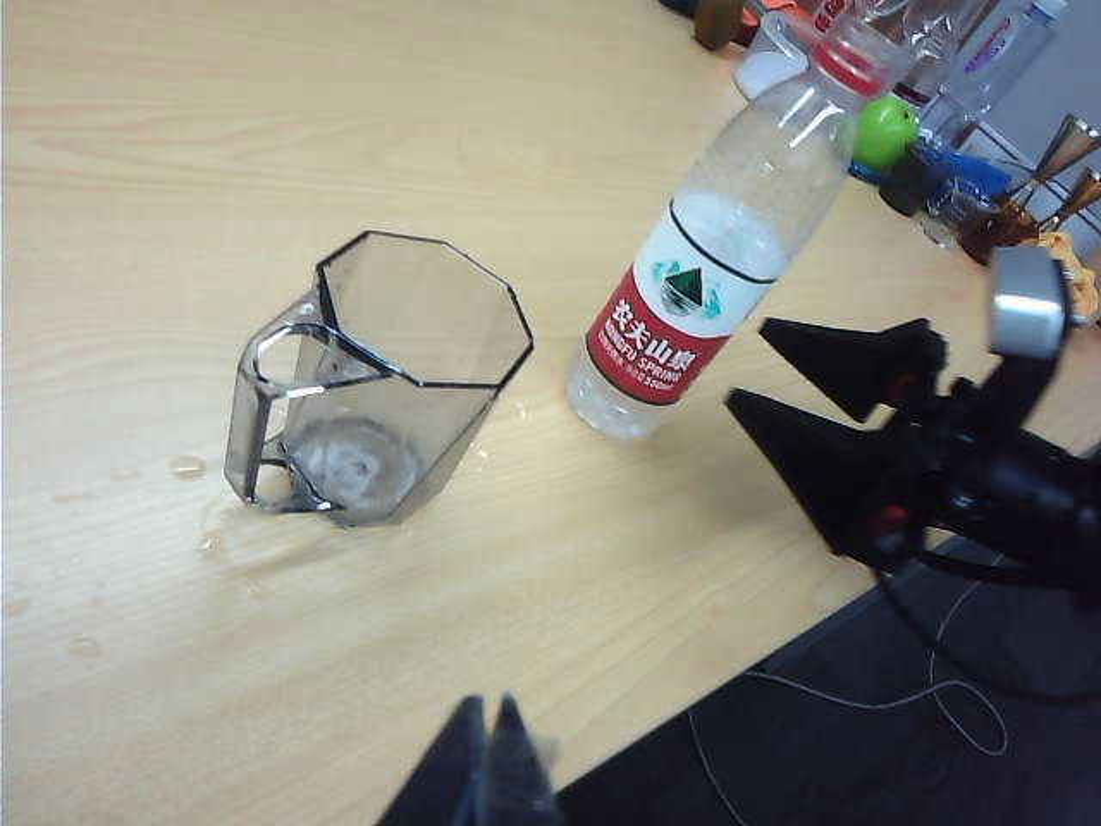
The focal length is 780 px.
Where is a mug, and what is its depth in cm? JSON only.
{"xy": [370, 384], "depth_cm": 25.9}
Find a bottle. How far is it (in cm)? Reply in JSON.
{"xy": [723, 233], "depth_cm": 33.1}
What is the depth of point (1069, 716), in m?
1.692
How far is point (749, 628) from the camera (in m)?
0.397
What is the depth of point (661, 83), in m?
0.873
